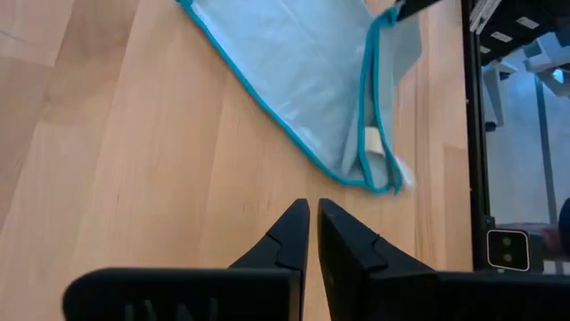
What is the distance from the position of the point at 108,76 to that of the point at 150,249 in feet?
0.511

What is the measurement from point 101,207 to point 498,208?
1.718 meters

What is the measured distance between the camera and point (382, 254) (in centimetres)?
6.5

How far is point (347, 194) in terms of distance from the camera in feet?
1.023

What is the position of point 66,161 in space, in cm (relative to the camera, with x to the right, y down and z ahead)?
(-17.9, -0.1, 23.0)

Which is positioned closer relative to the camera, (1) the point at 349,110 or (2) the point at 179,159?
(2) the point at 179,159

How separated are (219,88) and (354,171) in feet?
0.547

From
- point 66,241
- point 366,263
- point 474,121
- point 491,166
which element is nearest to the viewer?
point 366,263

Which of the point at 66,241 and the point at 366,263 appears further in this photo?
the point at 66,241

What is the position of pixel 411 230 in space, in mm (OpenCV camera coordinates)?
(144, 78, 333)

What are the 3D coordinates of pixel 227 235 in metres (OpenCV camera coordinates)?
(-0.055, 0.066, 0.262)

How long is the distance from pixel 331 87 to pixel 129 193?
23.2 cm

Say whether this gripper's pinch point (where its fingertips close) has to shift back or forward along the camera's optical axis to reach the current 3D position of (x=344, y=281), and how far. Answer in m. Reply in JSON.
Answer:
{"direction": "back", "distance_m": 0.037}

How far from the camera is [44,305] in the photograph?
0.210 m

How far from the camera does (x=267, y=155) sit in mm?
289

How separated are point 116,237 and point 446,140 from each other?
389mm

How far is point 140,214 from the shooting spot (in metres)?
0.241

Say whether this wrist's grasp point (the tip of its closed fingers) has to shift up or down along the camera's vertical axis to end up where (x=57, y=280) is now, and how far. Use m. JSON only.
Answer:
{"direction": "down", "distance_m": 0.069}

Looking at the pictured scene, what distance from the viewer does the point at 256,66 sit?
0.993 feet

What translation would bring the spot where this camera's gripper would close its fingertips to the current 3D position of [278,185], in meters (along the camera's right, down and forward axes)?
(-0.019, 0.003, 0.178)

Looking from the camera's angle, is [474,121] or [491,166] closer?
[474,121]

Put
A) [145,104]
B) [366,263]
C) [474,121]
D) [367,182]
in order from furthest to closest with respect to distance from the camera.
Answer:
1. [474,121]
2. [367,182]
3. [145,104]
4. [366,263]

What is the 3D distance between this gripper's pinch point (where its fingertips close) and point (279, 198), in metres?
0.177

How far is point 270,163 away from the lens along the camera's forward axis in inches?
11.37

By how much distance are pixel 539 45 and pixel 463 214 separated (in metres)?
1.084

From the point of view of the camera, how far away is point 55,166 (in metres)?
0.228

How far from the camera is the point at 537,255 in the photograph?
0.314 meters
